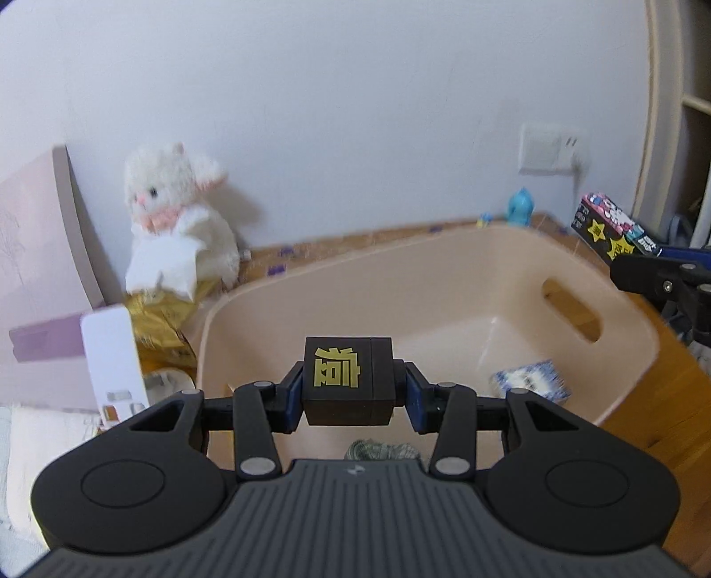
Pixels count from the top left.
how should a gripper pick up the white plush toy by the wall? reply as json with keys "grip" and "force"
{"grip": "close around the middle of its body", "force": "gentle, since it's soft and squishes easily"}

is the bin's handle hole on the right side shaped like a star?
no, the handle hole is a rounded oblong slot.

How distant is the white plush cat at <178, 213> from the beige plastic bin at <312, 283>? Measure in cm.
23.9

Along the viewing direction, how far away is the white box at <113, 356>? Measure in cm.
23.1

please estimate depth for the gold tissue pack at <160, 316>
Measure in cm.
31.2

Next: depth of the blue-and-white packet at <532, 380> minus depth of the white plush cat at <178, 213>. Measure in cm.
-11.8

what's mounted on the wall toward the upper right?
a white switch or socket plate

